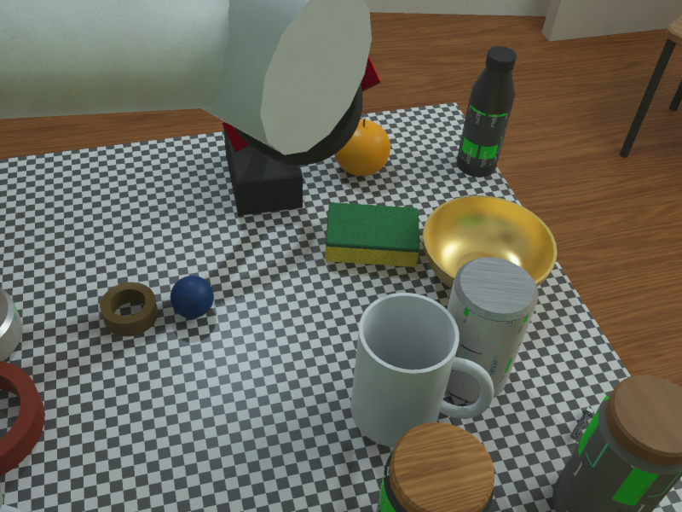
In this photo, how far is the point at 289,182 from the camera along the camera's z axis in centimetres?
76.1

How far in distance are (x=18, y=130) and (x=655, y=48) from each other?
7.939 feet

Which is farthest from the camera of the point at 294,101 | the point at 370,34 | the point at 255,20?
the point at 370,34

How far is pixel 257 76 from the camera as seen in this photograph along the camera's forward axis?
29.1 cm

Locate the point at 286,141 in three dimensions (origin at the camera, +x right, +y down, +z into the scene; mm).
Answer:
(-25, -51, 324)

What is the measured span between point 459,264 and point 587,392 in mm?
178

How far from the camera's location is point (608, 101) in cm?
264.7

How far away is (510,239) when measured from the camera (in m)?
0.756

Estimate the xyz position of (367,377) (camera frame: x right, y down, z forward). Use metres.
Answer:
(0.020, 0.093, 0.554)

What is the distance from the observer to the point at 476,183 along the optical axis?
0.837 m

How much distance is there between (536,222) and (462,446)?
32.3 cm

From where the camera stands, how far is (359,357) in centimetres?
55.7

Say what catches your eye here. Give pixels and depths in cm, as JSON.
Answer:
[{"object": "bottle", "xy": [488, 114], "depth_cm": 78.1}, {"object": "bowl", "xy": [487, 236], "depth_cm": 76.3}]

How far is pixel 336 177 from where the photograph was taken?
0.833 metres

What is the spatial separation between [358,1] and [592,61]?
276.8 cm

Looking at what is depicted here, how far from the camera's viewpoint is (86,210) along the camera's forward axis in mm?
776

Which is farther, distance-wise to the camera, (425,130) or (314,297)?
(425,130)

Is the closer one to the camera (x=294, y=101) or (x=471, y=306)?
(x=294, y=101)
